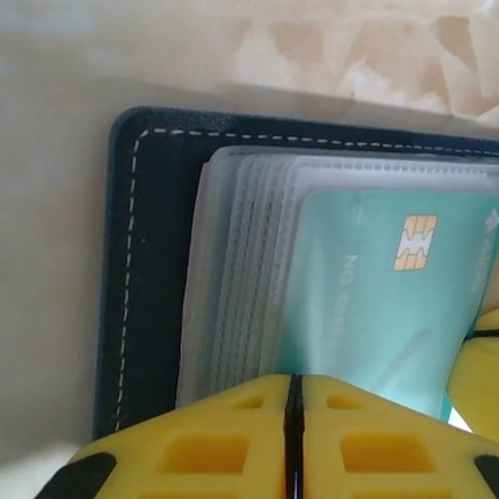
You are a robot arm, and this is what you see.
- Does hugging the right side of the frame give more or less clearance from the card holder at pixel (161, 146) than hugging the left side?
(A) more
(B) less
- A
- Compared with the spot now at the image centre, does the teal-green credit card at pixel (389, 264) slip out of the picture later or earlier when the camera turns right?
(A) later
(B) earlier
- A
